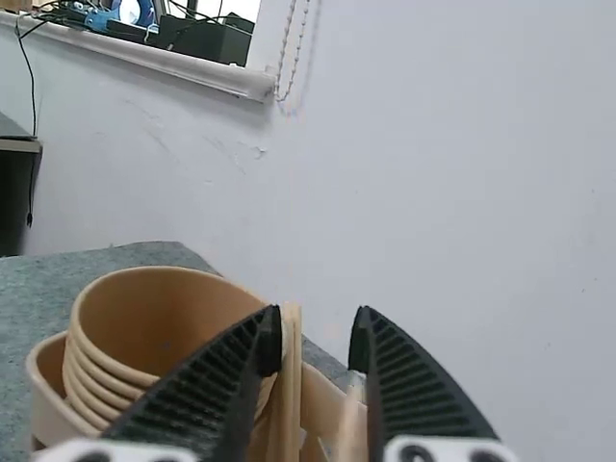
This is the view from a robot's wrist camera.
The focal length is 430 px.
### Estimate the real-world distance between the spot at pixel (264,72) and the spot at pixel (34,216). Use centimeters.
roughly 86.8 centimeters

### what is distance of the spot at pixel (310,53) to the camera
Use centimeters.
It's about 50.1 centimeters away.

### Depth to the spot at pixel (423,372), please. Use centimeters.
That's 9.7 centimeters.

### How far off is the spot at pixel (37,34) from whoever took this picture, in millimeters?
Looks like 1011 millimeters.

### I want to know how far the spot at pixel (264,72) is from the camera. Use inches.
About 21.8 inches from the camera.

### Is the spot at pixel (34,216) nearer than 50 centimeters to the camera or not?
no

